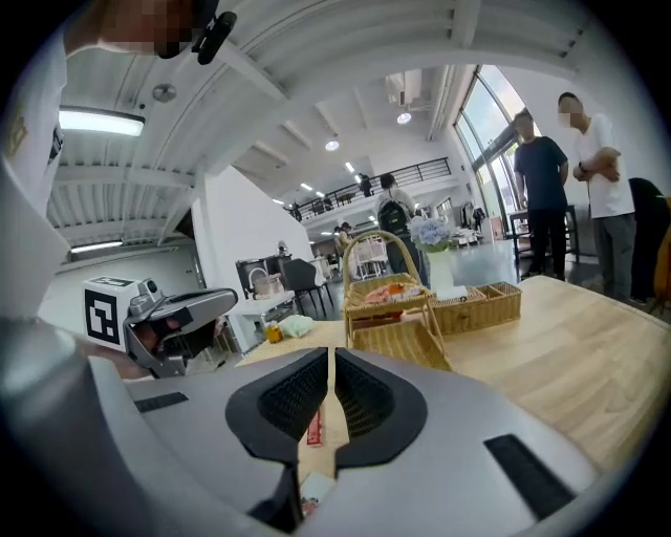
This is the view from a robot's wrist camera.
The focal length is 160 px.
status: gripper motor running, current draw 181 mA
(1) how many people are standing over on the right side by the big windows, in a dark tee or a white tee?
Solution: two
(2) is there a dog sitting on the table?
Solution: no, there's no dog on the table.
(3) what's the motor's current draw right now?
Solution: 181 mA
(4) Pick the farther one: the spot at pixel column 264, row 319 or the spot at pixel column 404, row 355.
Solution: the spot at pixel column 264, row 319
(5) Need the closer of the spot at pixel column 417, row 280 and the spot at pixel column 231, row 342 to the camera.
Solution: the spot at pixel column 417, row 280
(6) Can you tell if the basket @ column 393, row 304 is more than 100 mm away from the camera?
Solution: yes
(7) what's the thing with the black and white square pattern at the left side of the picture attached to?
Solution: another gripper-like device
